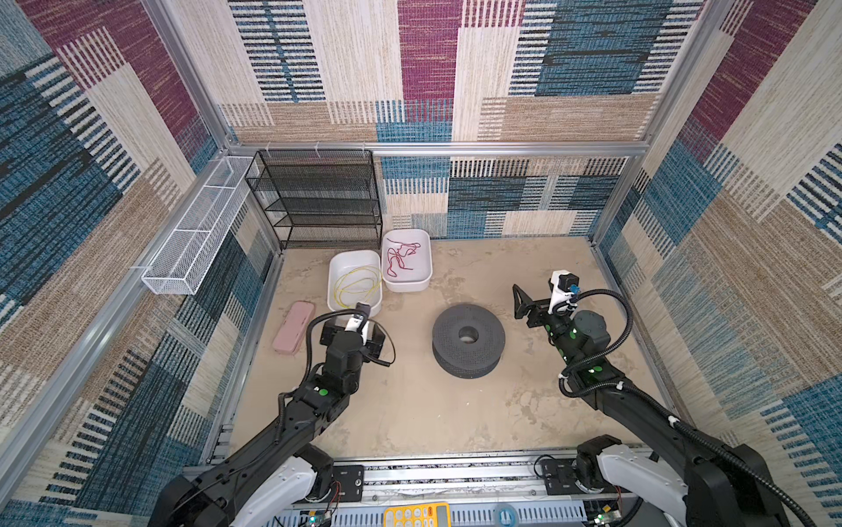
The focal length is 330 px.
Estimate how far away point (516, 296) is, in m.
0.776
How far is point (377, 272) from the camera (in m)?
1.061
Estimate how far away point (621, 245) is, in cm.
113.9
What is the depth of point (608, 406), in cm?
57.9
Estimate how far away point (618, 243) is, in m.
1.163
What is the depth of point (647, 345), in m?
1.010
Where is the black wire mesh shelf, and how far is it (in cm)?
(312, 199), 112.2 cm
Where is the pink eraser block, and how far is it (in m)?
(298, 318), 0.997 m
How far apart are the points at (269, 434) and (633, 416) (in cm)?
57.2
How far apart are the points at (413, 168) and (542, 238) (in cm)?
56.6
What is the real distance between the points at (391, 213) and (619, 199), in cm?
78.4
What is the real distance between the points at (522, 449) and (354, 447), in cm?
40.5
